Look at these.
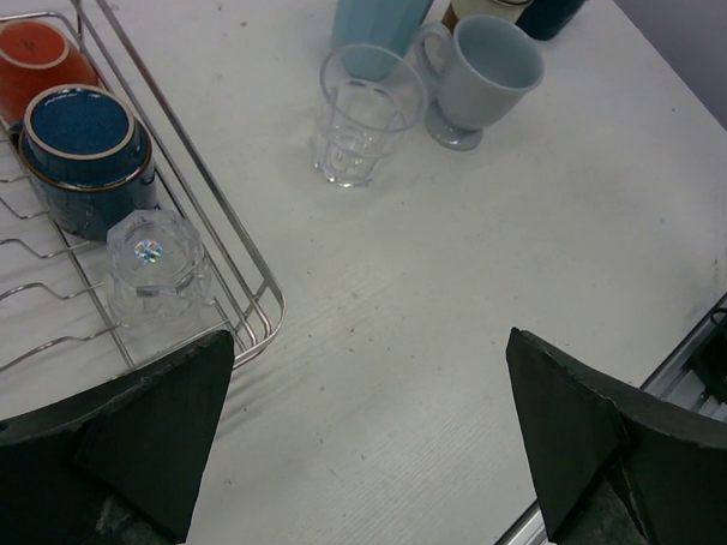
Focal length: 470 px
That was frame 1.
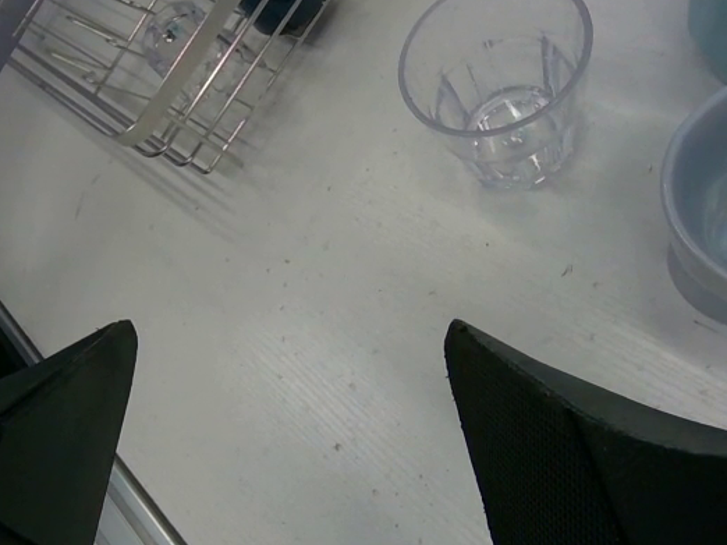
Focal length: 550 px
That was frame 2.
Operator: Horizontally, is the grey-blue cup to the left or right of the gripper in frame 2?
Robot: right
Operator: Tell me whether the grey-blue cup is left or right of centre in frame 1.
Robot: right
